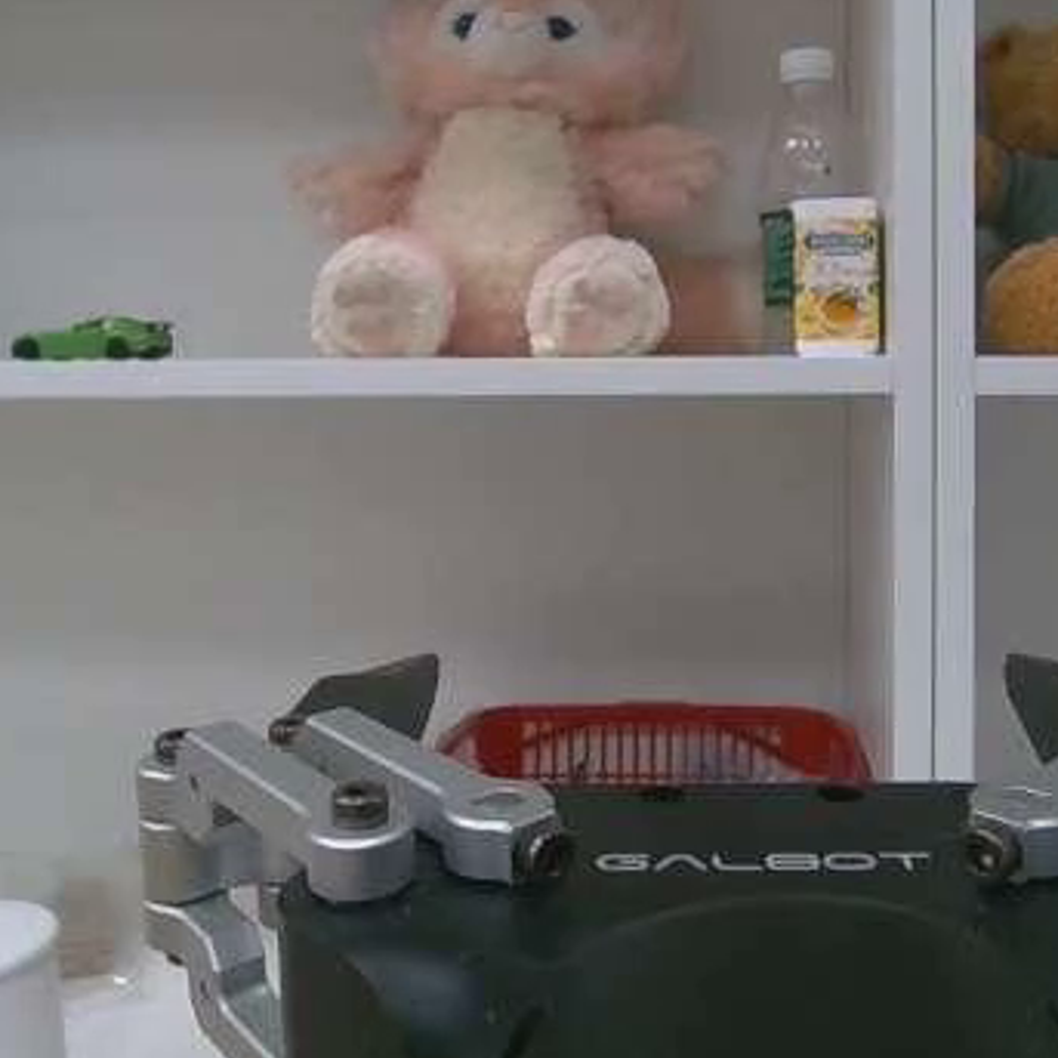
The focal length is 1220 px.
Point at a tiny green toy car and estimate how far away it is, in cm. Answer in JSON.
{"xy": [90, 340], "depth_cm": 63.7}
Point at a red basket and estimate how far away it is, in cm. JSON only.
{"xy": [652, 741], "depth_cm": 81.2}
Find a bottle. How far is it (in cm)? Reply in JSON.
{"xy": [806, 137], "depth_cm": 69.1}
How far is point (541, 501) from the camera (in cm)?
82.5
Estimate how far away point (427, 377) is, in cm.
58.7
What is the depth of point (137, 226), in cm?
83.8
